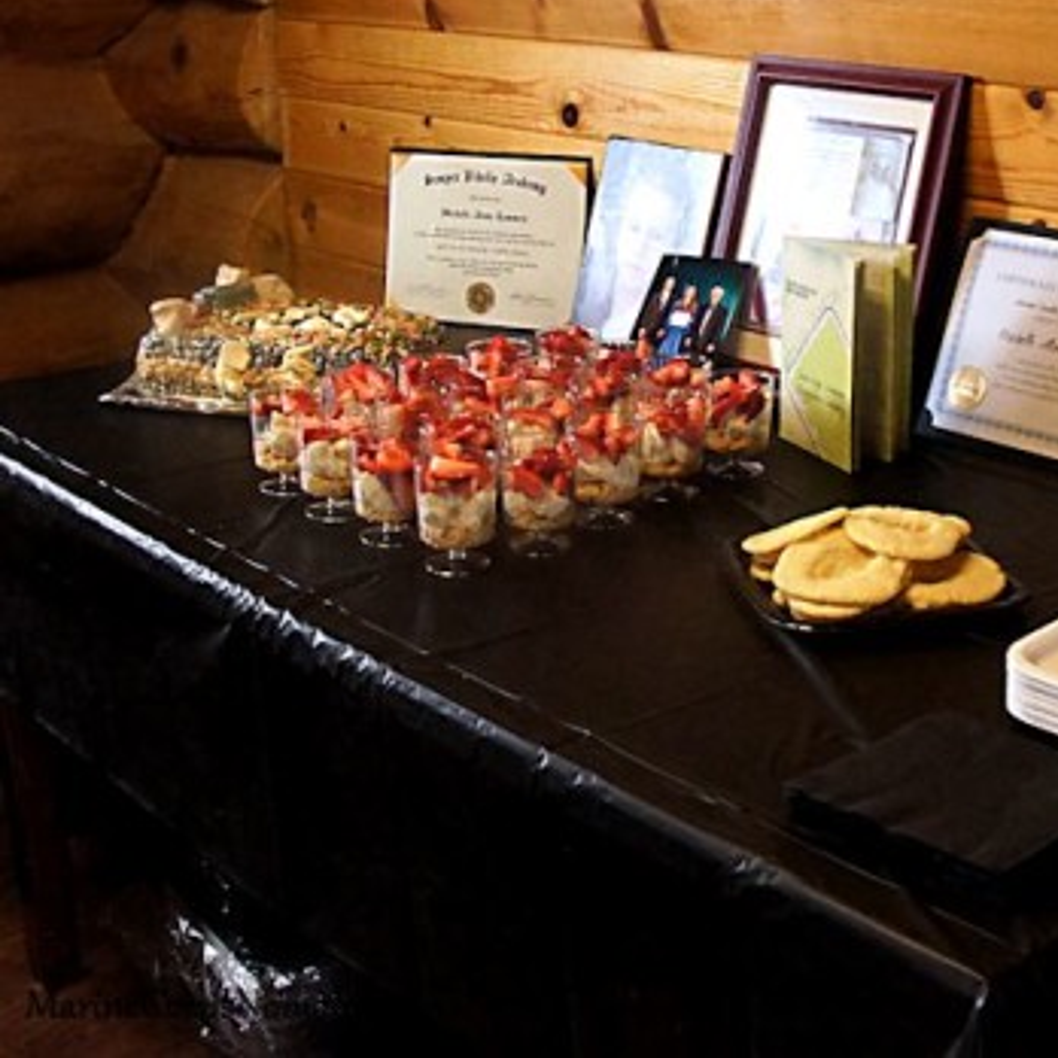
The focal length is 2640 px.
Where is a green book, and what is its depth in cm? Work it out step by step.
Position in the image: (822, 351)
Endpoints: (816, 241), (825, 460)
Size in pixels = √((825 − 816)² + (460 − 241)²) = 219 px
Real size ≈ 20.8 cm
Distance from the camera = focal length × real size / size in pixels = 2640 × 20.8 / 219 = 250.7 cm
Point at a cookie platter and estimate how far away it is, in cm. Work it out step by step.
Position in the image: (871, 573)
Endpoints: (734, 570), (1023, 588)
Size in pixels = √((1023 − 734)² + (588 − 570)²) = 290 px
Real size ≈ 23.2 cm
Distance from the camera = focal length × real size / size in pixels = 2640 × 23.2 / 290 = 211.2 cm
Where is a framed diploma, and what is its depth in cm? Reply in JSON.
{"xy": [1056, 342], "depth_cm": 250.7}
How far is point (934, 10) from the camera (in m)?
2.640
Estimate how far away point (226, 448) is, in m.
2.587
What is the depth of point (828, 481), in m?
2.467
